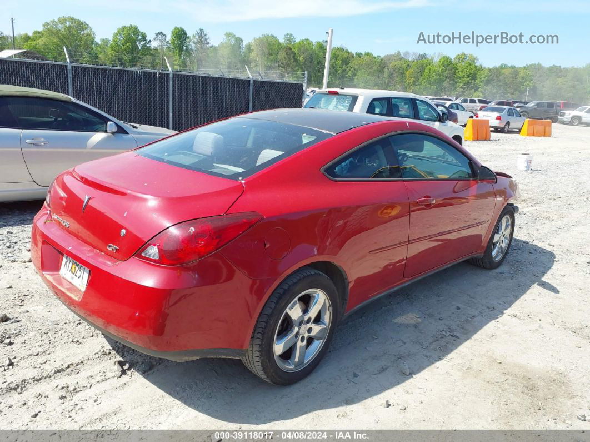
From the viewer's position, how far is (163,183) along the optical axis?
106 inches

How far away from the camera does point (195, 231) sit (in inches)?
93.9

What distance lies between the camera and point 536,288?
481 cm

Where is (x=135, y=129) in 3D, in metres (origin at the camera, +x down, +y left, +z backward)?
(-1.25, 2.18, -6.72)

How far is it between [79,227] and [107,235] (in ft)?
1.01

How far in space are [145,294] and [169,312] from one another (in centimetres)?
14

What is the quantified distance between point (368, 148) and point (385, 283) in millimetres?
990

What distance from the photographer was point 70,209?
2865mm

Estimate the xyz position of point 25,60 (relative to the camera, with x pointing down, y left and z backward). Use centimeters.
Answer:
(-398, 667, -1214)

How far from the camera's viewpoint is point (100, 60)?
15422 mm

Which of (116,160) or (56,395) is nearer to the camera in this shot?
(56,395)

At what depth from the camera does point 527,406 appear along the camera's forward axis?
296cm

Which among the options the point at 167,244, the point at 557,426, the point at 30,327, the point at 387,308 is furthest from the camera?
the point at 387,308

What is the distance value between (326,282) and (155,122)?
13341 millimetres

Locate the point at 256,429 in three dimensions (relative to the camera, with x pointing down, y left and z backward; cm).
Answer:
(110, 20, -259)

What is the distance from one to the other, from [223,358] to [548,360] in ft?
7.56

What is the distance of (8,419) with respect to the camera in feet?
8.16

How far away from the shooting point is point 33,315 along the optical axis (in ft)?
11.5

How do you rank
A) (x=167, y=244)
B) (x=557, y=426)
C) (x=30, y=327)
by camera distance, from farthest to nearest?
(x=30, y=327) > (x=557, y=426) > (x=167, y=244)

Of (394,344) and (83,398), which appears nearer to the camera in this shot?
(83,398)

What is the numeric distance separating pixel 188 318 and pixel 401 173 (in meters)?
1.99

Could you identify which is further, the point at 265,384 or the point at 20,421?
the point at 265,384

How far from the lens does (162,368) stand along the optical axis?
305cm
